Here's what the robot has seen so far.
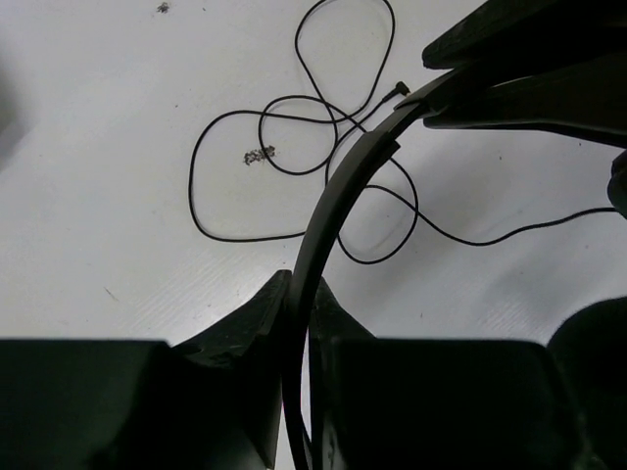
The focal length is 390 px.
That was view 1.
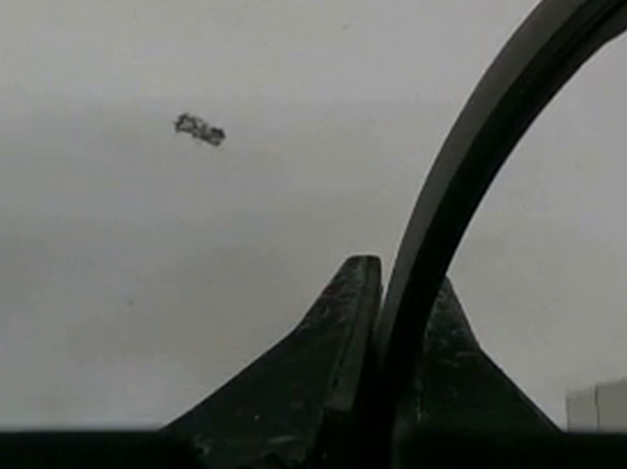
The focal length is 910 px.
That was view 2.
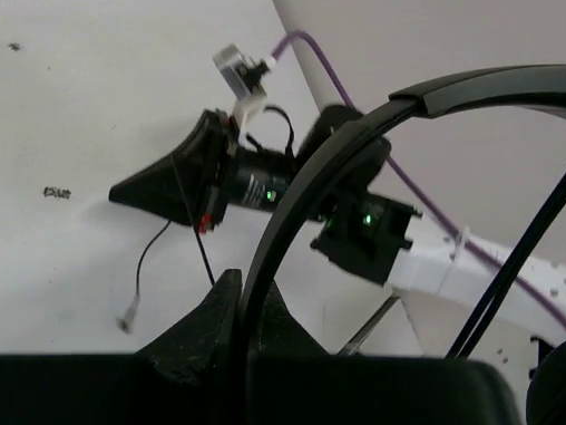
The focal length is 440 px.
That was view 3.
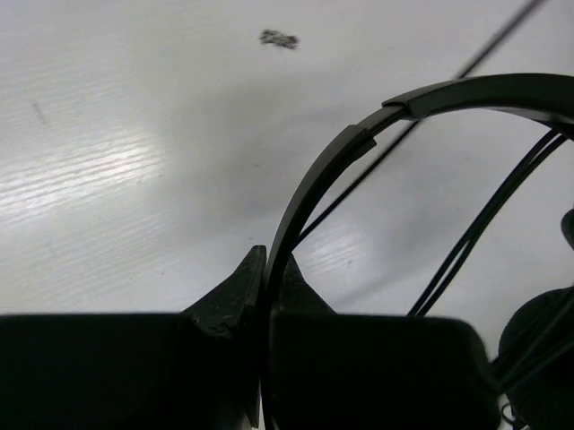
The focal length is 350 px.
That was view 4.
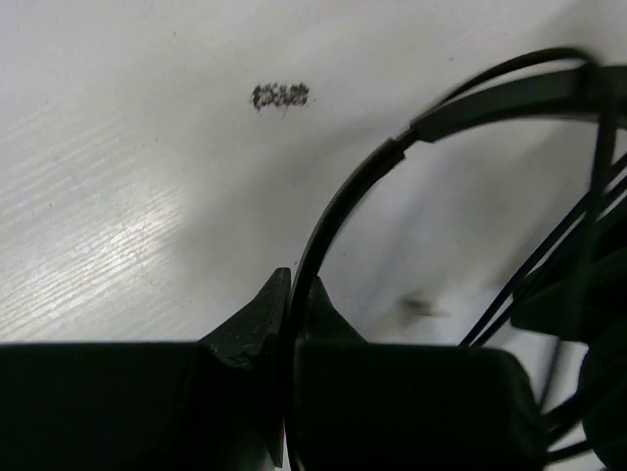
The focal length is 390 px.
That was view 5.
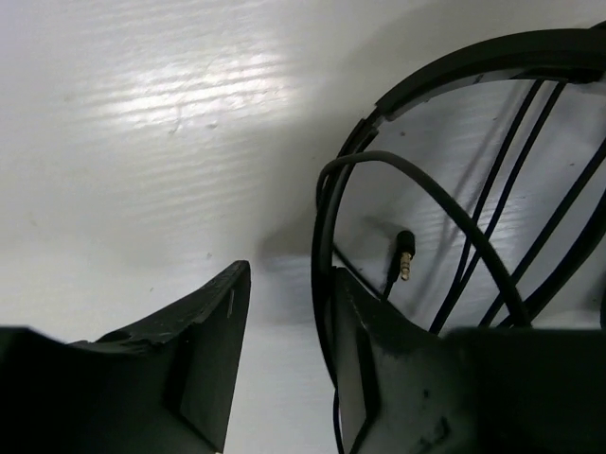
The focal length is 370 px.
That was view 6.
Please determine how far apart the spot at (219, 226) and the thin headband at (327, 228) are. About 1.9 in.
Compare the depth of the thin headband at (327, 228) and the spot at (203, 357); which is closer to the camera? The spot at (203, 357) is closest.
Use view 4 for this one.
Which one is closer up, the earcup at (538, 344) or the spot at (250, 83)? Pretty sure it's the earcup at (538, 344).
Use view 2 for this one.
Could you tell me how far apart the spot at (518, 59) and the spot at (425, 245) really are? Best guess: 0.9 in.
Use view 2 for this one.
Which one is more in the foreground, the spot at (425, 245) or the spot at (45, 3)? the spot at (425, 245)
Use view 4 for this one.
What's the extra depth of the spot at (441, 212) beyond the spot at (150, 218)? That's about 3.1 in.
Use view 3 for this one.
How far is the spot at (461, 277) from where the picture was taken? Its depth is about 16.1 in.
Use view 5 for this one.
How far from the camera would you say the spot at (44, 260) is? It's roughly 6.6 in from the lens.
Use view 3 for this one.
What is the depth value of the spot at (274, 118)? I'd say 30.5 in.
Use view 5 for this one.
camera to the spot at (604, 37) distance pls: Roughly 9.2 in from the viewpoint.
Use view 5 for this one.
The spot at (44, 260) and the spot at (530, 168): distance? Best guess: 10.4 in.
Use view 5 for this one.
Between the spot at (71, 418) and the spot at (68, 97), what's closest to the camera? It's the spot at (71, 418).
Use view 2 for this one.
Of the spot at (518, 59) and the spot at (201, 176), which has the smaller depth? The spot at (518, 59), it seems.
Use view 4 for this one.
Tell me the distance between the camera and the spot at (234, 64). It's about 10.2 in away.
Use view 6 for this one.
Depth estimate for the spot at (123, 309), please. It's 7.1 in away.
